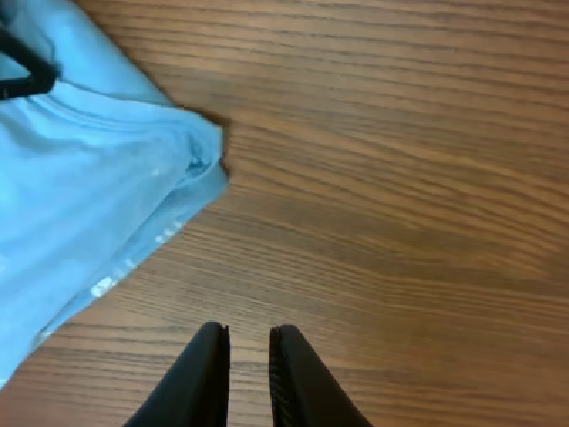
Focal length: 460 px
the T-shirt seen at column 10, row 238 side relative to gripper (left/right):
left
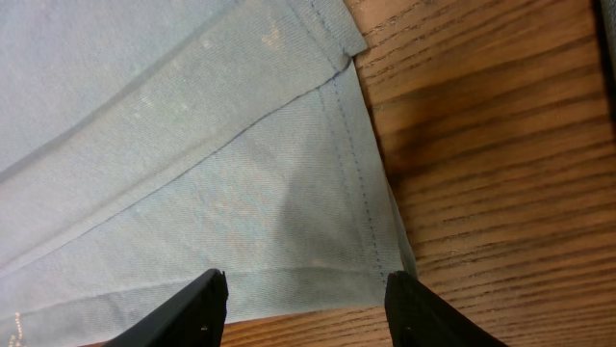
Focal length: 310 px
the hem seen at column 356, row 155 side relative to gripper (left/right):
right
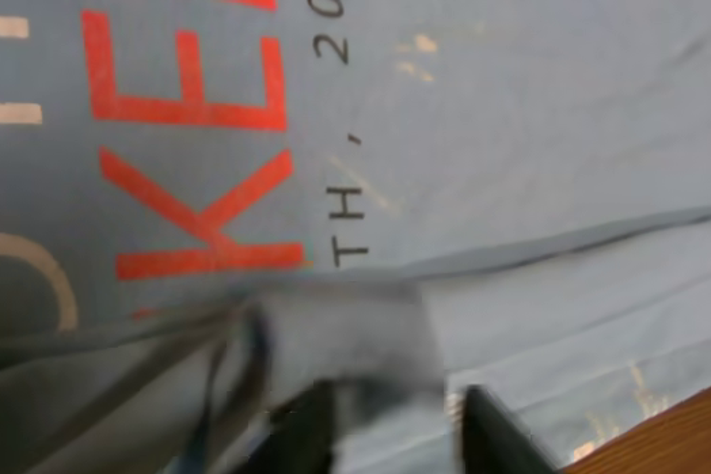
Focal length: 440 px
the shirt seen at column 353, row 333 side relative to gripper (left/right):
left
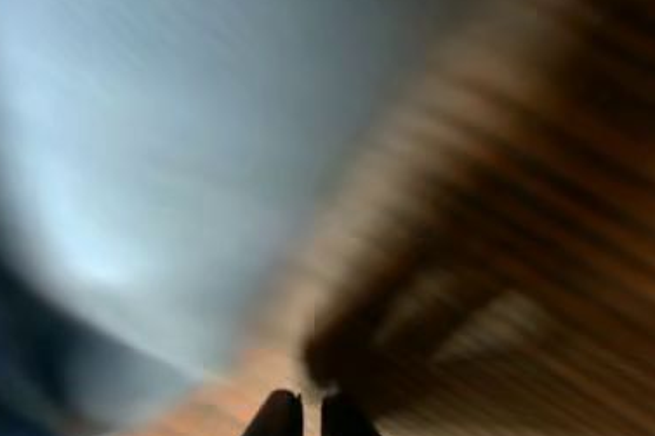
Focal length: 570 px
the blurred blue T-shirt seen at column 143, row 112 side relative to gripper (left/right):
left
